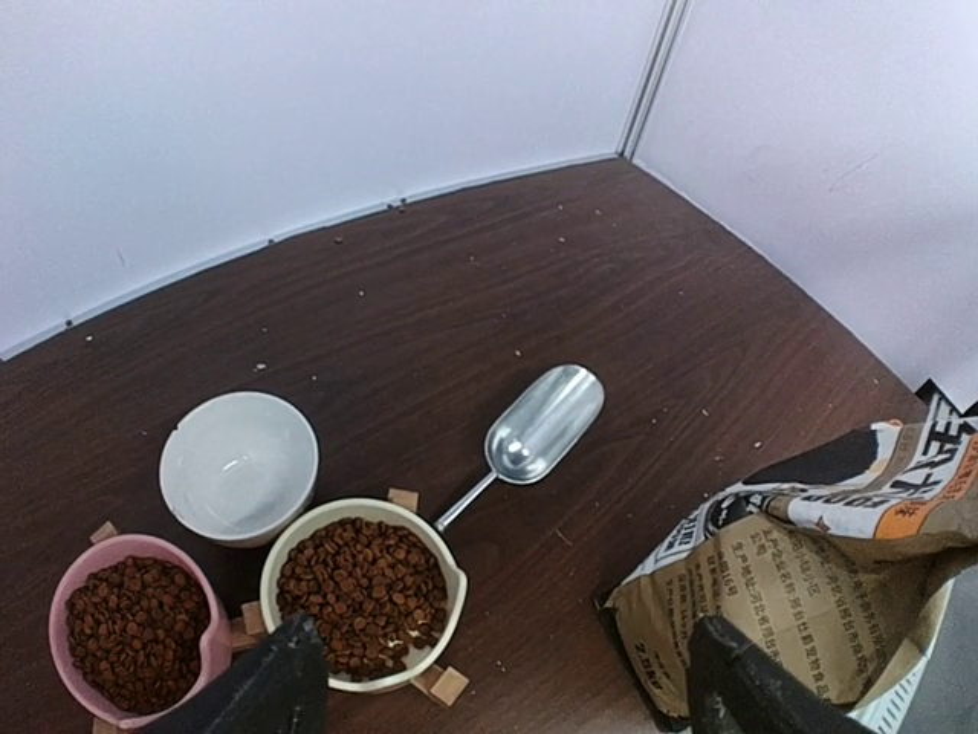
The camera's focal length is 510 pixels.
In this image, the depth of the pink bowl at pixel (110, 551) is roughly 27 centimeters.
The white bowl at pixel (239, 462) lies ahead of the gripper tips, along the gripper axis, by 23 centimeters.
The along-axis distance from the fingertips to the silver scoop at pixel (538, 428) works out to 29 centimeters.
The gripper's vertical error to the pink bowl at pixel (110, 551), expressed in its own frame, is 13 centimeters down.
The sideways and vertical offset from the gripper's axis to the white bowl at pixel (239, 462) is 21 centimeters left and 12 centimeters down.
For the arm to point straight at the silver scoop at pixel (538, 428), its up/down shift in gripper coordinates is 12 centimeters down.
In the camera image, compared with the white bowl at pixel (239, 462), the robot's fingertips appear lower.
